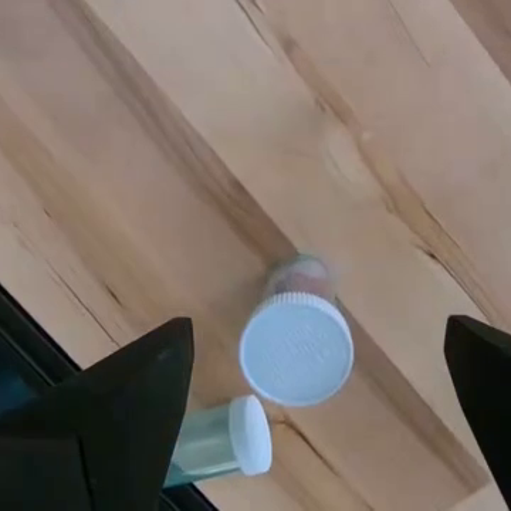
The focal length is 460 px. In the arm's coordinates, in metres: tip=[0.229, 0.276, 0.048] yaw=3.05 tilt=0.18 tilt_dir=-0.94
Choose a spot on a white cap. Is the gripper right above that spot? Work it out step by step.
White cap: at (295, 354)
Where the gripper would land: (327, 333)
Gap right in the picture ≈ -0.008 m
Gap up in the picture ≈ -0.003 m
Picture right, in the arm's axes = (cos(yaw), sin(yaw)) = (cos(3.05), sin(3.05)) = (-0.996, 0.091)
Picture up, in the arm's axes = (-sin(yaw), cos(yaw)) = (-0.091, -0.996)
Move = gap right × picture right + gap up × picture up = -0.008 × (-0.996, 0.091) + (-0.003) × (-0.091, -0.996) = (0.008, 0.002) m
New position = tip + move = (0.229, 0.276) + (0.008, 0.002) = (0.237, 0.278) m
Length of the move = √(0.008² + 0.002²) = 0.008 m
Lined up (within 0.02 m)? 0.008 < 0.02, so yes
